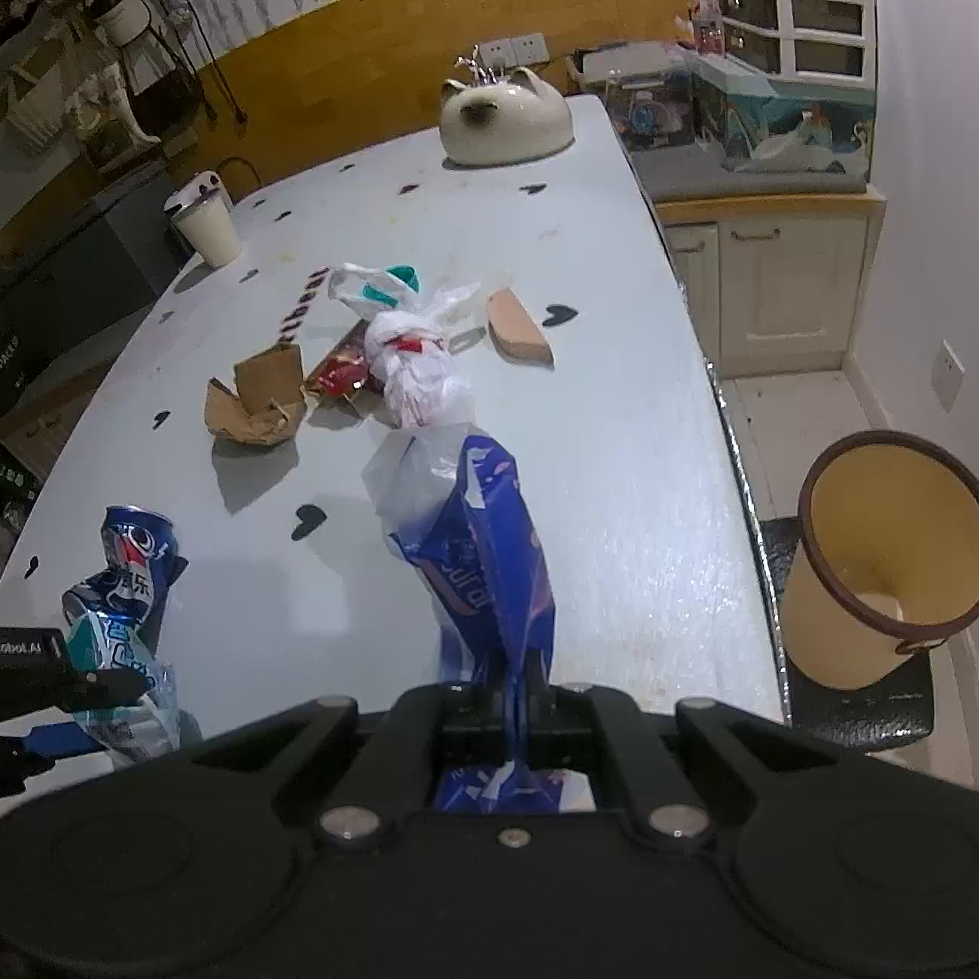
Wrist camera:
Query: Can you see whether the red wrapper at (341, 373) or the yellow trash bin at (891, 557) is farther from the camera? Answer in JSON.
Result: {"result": "yellow trash bin"}
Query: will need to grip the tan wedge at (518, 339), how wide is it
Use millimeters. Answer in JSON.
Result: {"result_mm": 32}
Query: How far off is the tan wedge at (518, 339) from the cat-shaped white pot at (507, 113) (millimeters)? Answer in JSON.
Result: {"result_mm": 401}
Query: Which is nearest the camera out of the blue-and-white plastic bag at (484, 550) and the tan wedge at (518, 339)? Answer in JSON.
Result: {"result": "blue-and-white plastic bag"}
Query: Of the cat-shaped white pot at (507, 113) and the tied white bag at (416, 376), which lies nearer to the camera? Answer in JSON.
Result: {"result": "tied white bag"}
